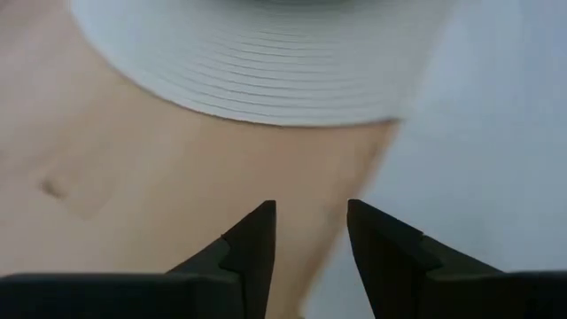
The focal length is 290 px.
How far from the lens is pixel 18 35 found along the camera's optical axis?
7.23 inches

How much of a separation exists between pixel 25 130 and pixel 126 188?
7.3 cm

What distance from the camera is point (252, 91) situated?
0.517ft

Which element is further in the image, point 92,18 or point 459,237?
point 92,18

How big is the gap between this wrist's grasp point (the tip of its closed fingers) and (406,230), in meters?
0.04

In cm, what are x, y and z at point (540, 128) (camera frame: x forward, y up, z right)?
(14.1, 1.7, 12.7)

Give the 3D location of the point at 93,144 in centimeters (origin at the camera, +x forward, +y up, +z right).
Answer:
(15.3, 1.0, -10.3)

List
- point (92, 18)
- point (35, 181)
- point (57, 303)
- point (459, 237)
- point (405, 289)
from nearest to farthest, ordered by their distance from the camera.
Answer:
1. point (57, 303)
2. point (405, 289)
3. point (459, 237)
4. point (35, 181)
5. point (92, 18)

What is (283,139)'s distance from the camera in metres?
0.15

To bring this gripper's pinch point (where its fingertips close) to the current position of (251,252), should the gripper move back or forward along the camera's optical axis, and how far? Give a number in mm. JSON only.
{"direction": "back", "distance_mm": 44}

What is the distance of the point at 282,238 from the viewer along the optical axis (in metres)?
0.13

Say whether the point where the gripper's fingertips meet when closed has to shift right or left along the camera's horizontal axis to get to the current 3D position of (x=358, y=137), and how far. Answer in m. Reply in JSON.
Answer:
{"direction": "right", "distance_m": 0.027}

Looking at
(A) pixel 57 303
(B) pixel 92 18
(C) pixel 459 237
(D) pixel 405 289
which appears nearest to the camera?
(A) pixel 57 303

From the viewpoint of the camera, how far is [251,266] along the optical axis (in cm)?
6.4

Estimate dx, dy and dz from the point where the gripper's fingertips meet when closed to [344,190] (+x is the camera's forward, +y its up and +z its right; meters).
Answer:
(0.028, 0.006, 0.018)

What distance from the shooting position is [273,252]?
0.09 meters

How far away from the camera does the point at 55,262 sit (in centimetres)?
13.4

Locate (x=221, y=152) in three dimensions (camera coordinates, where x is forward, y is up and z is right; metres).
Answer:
(0.147, 0.005, -0.033)

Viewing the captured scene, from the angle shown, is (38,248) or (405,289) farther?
(38,248)

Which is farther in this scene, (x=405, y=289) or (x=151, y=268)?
(x=151, y=268)

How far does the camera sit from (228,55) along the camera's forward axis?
16.6 centimetres

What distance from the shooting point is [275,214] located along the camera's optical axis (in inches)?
3.75

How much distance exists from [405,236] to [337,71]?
11.0 cm

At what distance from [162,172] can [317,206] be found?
0.262ft

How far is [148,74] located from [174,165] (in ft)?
0.20

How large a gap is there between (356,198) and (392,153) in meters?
0.03

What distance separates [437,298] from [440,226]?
8.5 cm
